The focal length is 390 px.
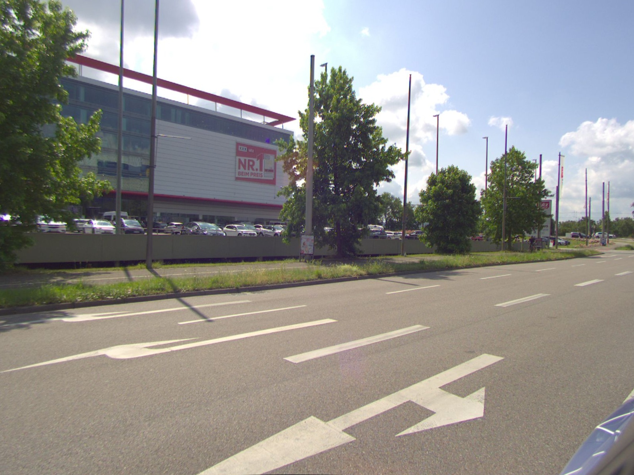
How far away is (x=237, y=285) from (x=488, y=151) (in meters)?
48.6

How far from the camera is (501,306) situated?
342 inches

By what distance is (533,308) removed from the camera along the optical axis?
8.57 m

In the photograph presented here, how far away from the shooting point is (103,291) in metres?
8.55

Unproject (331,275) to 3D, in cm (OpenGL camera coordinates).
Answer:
(48, -125, -1353)

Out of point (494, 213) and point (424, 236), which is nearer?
point (424, 236)

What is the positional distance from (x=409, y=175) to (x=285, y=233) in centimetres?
928

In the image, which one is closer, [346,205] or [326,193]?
[346,205]

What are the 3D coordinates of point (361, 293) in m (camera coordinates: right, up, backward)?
(1.16, -1.42, -10.51)

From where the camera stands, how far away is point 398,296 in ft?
33.0

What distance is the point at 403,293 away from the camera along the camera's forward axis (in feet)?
35.1

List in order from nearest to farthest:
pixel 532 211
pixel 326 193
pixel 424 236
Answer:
pixel 326 193 → pixel 424 236 → pixel 532 211

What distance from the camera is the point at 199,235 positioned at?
22.0 m

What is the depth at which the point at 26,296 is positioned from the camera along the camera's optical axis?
7711 millimetres

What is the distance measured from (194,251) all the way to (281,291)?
492 inches

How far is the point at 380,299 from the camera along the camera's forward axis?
9.56m

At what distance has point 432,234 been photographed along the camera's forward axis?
102 ft

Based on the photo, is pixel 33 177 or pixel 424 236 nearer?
pixel 33 177

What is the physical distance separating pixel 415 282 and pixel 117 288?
9116 millimetres

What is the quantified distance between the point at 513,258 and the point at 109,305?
23.1m

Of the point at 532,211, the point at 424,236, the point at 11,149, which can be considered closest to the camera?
the point at 11,149

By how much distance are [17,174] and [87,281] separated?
11.8ft

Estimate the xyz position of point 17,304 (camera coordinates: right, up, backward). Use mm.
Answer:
(-5883, -1262, -7398)
